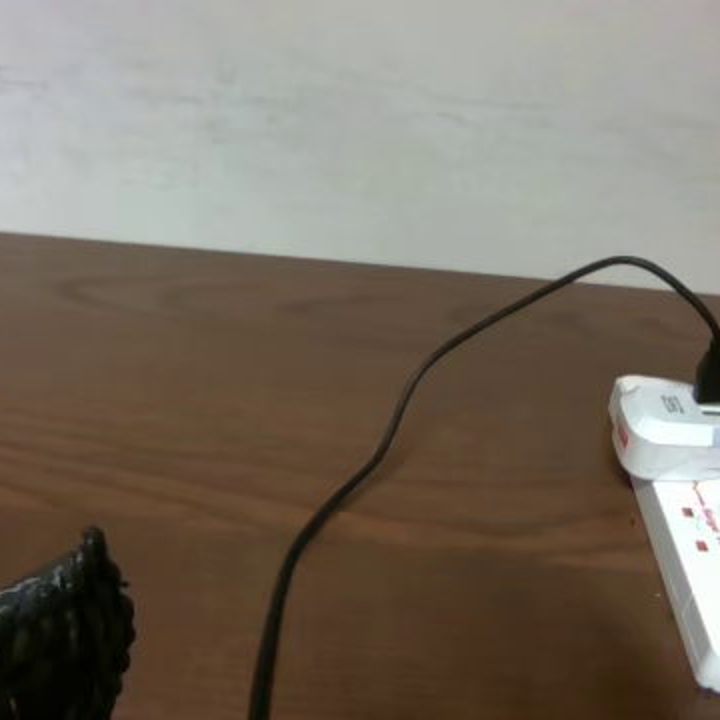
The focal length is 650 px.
Operator: How far must I push the gripper forward so the fingertips line up with the white adapter @ [683, 441]? A rough figure will do. Spell it out.
Robot: twenty-one centimetres
Operator: sideways offset the white adapter @ [683, 441] vs gripper
A rough figure will do. Spell it out.
Robot: right by thirteen centimetres
